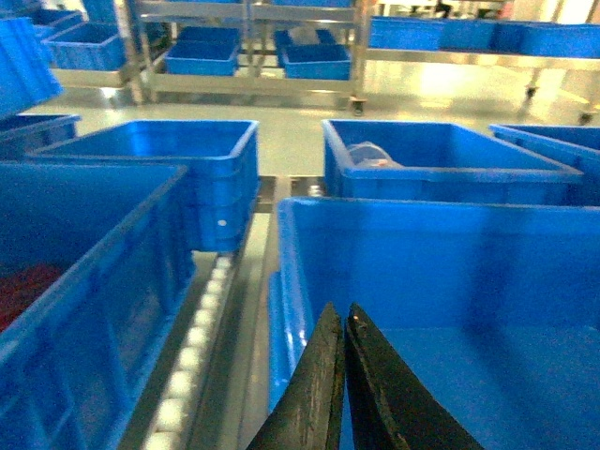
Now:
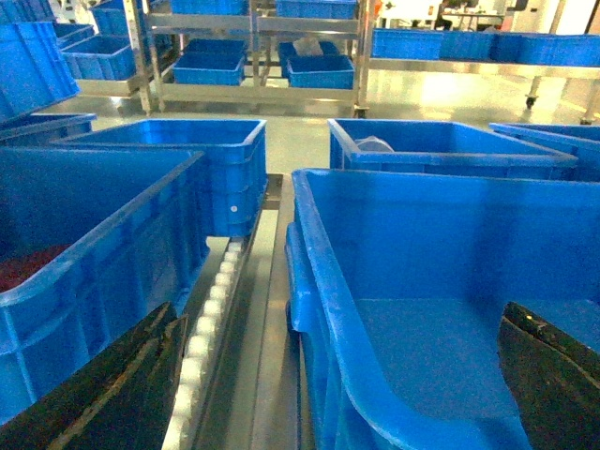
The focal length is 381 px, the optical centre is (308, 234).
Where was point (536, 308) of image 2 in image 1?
[537, 338]
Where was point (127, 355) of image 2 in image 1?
on the gripper
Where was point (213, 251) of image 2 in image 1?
[199, 268]
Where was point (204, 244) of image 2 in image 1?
[190, 261]
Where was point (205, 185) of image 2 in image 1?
[191, 199]
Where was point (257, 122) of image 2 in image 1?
[248, 123]
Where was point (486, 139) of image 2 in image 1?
[486, 146]
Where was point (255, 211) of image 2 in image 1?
[246, 220]
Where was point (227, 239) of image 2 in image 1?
[215, 254]
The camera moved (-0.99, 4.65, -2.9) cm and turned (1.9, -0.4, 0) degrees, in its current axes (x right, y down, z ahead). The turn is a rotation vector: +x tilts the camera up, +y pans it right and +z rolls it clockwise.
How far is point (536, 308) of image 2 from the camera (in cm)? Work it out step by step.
Same point in image 1: (537, 338)
Lens distortion: small
Without the rotation = (537, 338) rotated by (-1.9, 0.4, 0) degrees = (543, 352)
Parallax in y = 352 - 308 = 44 px
Pixels from centre = 352 - 234 = 118 px
Depth = (focal length * move down - pixels from centre * move ahead) / parallax = (381 * 4.65 - 118 * (-2.9)) / 44 = (1771.65 - (-342.2)) / 44 = 2113.85 / 44 = 48.0 cm
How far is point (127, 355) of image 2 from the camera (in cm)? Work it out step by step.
Same point in image 1: it moves with the camera, so can't triangulate
Depth by eye: about 7.8 cm
